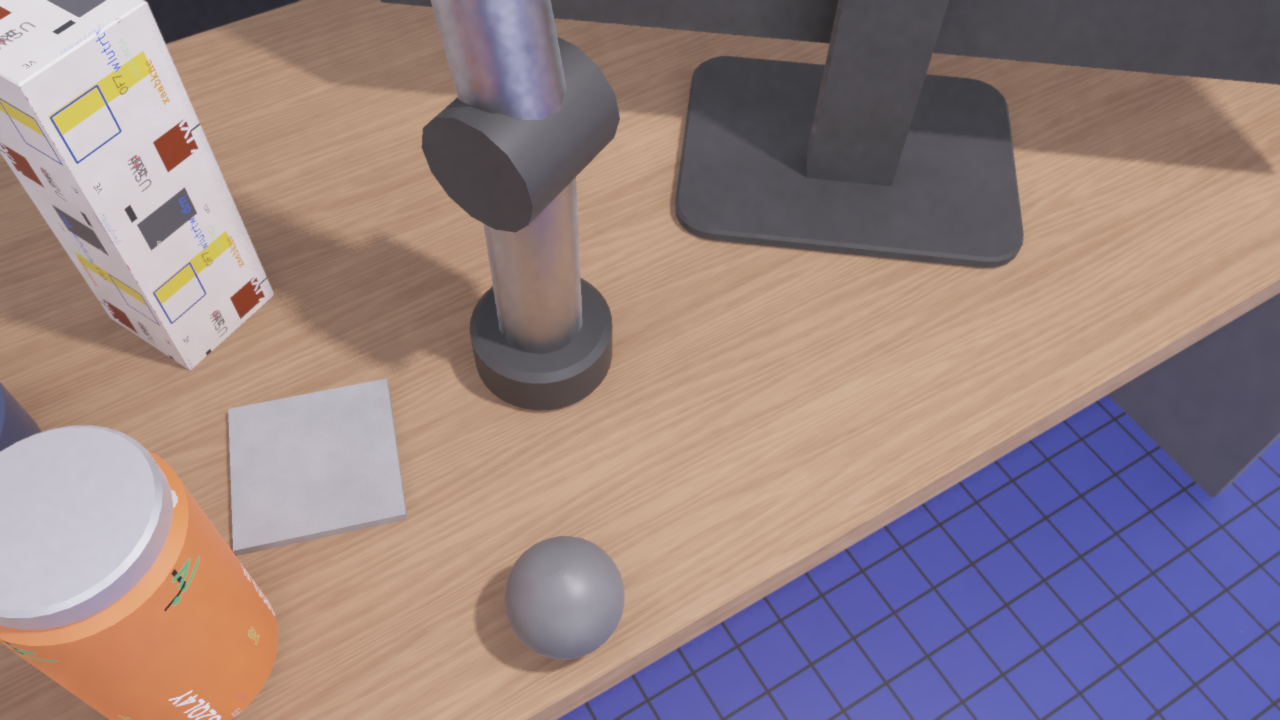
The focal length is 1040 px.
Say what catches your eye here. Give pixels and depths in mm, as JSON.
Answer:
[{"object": "box", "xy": [125, 171], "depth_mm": 487}, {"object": "monitor", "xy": [871, 104], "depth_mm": 619}]

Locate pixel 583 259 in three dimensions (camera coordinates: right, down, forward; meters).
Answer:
(-0.035, -0.062, 0.644)

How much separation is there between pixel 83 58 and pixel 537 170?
0.200 metres

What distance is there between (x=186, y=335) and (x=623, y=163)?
29.2 cm

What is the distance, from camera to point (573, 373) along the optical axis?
557 millimetres

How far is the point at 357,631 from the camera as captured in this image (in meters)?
0.507

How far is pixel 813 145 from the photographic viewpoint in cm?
65.1

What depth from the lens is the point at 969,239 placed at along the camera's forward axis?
0.647m

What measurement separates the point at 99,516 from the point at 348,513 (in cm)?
17.1

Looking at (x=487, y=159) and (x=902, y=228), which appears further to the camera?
(x=902, y=228)

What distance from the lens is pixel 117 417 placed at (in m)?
0.573

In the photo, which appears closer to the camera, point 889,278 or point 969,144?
point 889,278

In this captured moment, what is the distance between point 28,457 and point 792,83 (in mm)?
529

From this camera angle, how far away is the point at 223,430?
22.44 inches

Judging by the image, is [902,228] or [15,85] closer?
[15,85]

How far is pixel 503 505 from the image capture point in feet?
1.796

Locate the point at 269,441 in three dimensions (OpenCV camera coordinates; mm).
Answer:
(-199, 44, 559)

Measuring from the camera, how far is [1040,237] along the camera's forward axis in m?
0.662
